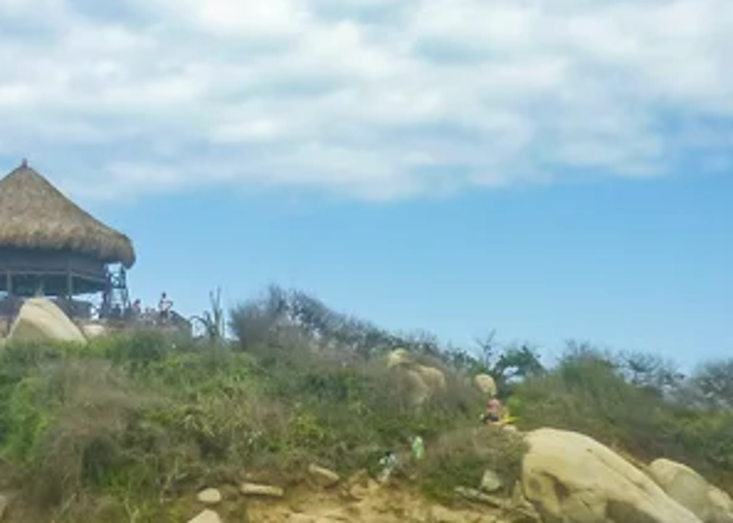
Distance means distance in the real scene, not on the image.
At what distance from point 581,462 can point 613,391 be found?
8.89 m

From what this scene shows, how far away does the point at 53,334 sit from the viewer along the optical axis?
39.6 m

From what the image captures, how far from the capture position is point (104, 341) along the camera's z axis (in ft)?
129

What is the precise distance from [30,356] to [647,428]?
20108 millimetres

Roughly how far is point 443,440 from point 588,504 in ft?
14.6

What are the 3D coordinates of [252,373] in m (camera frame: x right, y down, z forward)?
(-3.48, 3.44, 38.73)

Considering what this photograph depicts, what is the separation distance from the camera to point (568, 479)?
1363 inches

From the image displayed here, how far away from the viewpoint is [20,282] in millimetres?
44782

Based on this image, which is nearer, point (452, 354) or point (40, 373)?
point (40, 373)

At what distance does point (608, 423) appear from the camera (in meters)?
41.9

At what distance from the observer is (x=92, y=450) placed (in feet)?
112

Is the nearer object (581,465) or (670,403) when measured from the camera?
(581,465)

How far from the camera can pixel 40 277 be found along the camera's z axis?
147 ft

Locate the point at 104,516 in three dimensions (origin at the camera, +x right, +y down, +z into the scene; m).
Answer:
(-6.89, 6.73, 33.02)

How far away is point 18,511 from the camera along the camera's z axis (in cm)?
3393

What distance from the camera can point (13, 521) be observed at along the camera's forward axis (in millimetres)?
33604

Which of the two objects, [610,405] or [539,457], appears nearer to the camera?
[539,457]

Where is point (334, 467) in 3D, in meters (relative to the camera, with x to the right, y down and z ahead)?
(-0.90, 5.77, 35.28)

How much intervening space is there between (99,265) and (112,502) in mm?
14237

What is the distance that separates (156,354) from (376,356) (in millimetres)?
7633

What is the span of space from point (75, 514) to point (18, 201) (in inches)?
596
